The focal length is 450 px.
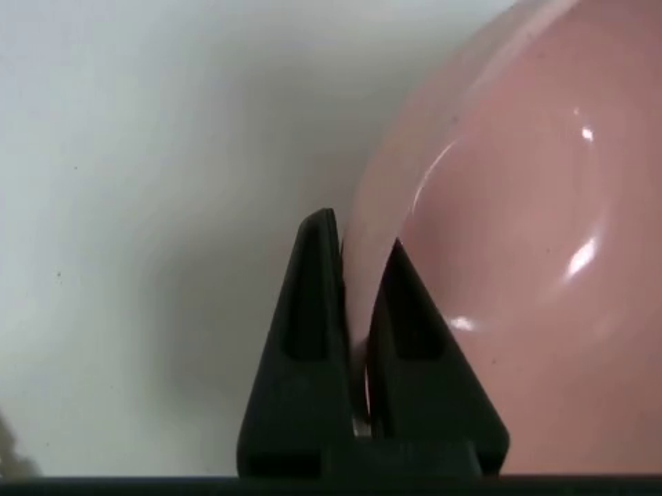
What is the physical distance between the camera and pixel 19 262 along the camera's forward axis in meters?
0.137

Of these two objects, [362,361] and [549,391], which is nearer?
[362,361]

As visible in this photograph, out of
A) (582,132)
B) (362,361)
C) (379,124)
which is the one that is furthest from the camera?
(379,124)

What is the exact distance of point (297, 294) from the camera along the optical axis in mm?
88

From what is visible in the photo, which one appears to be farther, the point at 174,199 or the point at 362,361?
the point at 174,199

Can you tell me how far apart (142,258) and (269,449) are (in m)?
0.105

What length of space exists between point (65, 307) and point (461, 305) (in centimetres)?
12.9

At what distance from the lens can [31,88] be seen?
145 mm

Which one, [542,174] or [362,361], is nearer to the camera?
[362,361]

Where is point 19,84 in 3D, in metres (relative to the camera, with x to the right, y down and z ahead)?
(-0.102, -0.053, 0.144)

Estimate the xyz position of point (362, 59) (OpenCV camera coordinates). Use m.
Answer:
(0.012, -0.076, 0.185)

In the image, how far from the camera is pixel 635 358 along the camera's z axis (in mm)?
151

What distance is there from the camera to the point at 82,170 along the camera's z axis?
147 millimetres

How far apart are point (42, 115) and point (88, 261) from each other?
0.166 ft

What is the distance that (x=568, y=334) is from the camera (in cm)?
15.6

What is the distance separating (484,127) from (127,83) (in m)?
0.119

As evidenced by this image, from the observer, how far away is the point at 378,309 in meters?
0.084

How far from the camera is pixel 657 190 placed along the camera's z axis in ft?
0.470

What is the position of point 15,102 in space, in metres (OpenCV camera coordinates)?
(-0.103, -0.047, 0.143)

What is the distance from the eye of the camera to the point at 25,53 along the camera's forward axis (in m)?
0.145

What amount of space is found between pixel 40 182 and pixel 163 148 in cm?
4.0

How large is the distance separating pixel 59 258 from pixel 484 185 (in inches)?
5.35

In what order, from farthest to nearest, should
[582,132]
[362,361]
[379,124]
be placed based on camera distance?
[379,124]
[582,132]
[362,361]
